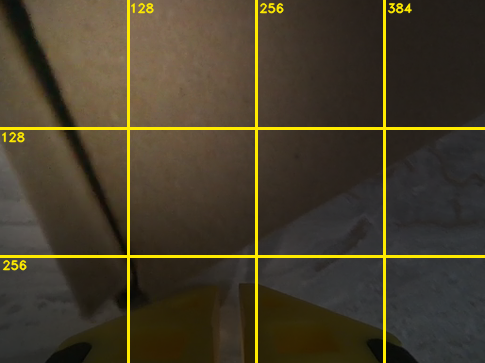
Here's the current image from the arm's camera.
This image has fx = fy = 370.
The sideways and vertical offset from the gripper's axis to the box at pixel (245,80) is 4 millimetres to the right and 51 millimetres up.
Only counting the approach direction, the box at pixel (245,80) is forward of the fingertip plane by 21 millimetres.
